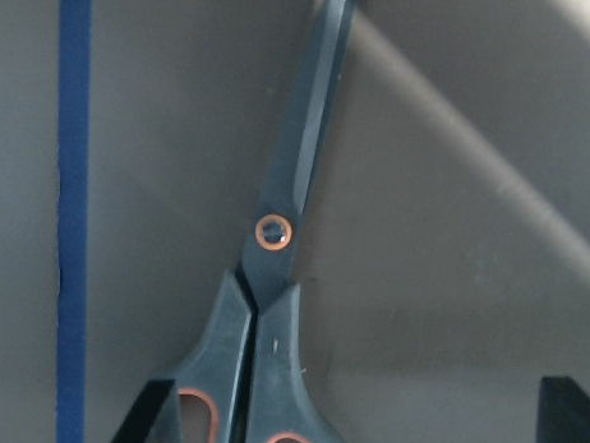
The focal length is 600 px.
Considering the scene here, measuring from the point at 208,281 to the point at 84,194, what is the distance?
1.87 inches

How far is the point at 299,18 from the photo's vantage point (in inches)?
6.79

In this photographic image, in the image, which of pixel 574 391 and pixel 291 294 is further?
pixel 291 294

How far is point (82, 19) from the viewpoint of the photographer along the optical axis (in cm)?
18.2

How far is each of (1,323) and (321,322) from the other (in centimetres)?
10.7

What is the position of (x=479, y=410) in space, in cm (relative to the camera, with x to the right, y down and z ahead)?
(5.7, 5.8, 18.0)

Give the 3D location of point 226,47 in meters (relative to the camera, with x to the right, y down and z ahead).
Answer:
(-0.020, -0.051, 0.177)

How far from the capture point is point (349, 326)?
0.599ft

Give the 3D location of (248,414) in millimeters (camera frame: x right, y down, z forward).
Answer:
(-14, 58, 179)

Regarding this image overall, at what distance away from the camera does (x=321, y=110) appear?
17.2cm

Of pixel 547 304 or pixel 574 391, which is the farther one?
pixel 547 304

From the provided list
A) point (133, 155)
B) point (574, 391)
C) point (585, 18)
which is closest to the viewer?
point (574, 391)

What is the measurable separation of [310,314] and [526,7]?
107mm

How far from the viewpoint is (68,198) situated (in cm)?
19.1

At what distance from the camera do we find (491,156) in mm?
170

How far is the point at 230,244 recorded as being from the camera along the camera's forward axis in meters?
0.18

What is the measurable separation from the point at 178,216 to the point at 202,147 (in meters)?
0.02

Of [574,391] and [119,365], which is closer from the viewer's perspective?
[574,391]

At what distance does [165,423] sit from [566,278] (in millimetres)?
120

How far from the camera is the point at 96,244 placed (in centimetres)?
19.2

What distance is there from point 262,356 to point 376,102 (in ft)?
0.27

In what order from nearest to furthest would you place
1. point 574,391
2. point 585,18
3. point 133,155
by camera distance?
point 574,391
point 585,18
point 133,155

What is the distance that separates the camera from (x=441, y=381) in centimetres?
18.1
